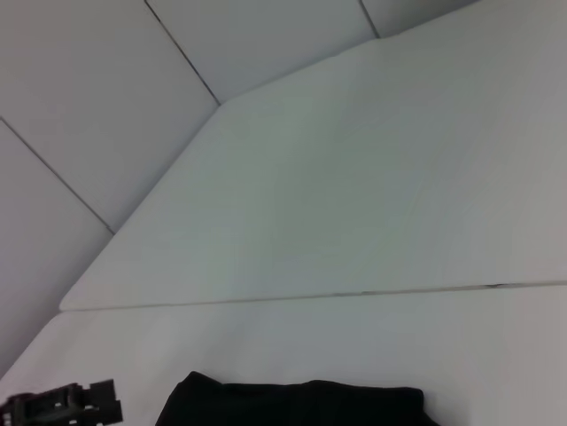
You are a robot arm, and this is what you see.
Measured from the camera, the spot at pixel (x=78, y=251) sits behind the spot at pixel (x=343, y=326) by 18.6 in.
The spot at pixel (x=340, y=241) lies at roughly 22.2 in from the camera.
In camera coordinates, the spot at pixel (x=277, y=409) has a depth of 16.9 in.
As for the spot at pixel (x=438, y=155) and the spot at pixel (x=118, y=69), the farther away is the spot at pixel (x=118, y=69).
